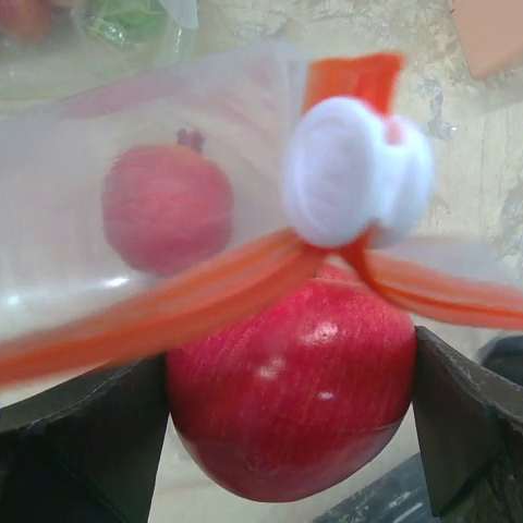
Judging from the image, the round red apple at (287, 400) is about 7.0 centimeters long.
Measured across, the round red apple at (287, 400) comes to 4.9 centimeters.
